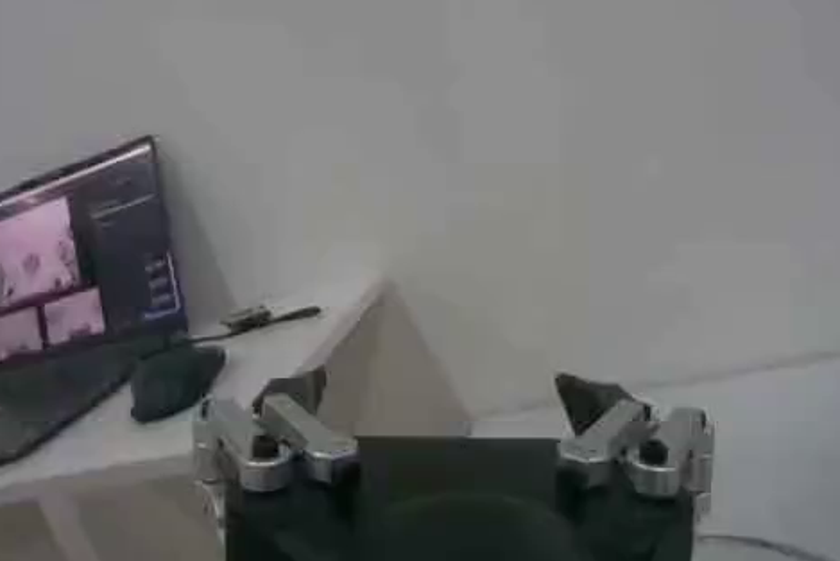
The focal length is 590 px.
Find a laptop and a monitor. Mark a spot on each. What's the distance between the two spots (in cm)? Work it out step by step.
Laptop: at (77, 309), depth ≈ 78.6 cm
Monitor: at (65, 241), depth ≈ 79.8 cm
Difference in the image plane ≈ 9.4 cm
Depth difference = 79.8 - 78.6 = 1.2 cm
Total distance = √(difference in the image plane² + depth difference²) = √(9.4² + 1.2²) = 9.5 cm
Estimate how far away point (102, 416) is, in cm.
52.8
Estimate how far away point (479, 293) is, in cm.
69.6
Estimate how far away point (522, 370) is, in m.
0.704
